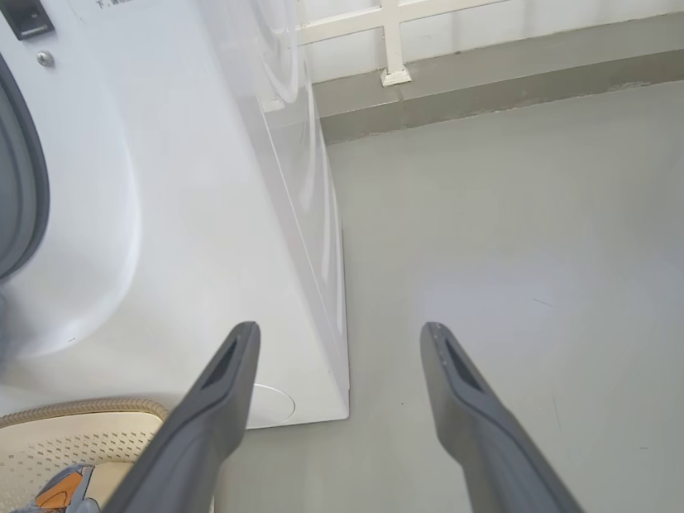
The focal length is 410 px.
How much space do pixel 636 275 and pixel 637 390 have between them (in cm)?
18.3

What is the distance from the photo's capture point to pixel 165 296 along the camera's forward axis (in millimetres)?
313

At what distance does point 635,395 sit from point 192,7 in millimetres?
529

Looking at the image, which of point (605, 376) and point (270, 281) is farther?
point (605, 376)

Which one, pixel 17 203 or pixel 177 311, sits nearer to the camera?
pixel 17 203

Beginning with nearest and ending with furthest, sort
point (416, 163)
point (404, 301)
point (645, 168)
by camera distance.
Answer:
1. point (404, 301)
2. point (645, 168)
3. point (416, 163)

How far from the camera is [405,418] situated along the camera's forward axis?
46.7cm

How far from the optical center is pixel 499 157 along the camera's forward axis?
843mm

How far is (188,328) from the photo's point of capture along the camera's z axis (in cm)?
33.9

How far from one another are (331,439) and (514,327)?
0.897 feet

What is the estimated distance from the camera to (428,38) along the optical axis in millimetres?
1043

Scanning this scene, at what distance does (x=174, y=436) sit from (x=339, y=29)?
0.988 metres

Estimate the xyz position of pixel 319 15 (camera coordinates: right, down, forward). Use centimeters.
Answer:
(-4.9, -54.5, 93.1)

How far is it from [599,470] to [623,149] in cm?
62.7

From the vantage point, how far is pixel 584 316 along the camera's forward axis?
0.524 m

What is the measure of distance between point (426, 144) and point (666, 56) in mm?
552

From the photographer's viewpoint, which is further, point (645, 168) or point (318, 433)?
point (645, 168)

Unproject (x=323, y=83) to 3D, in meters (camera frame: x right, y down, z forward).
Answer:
(-0.045, -0.444, 1.059)

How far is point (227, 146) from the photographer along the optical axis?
9.16 inches

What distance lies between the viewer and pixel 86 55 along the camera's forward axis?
0.687ft

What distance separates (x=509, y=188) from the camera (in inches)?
29.85

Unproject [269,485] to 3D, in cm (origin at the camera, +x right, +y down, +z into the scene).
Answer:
(-8.0, 25.4, 44.0)

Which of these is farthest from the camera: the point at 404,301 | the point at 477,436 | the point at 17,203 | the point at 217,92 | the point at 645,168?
the point at 645,168
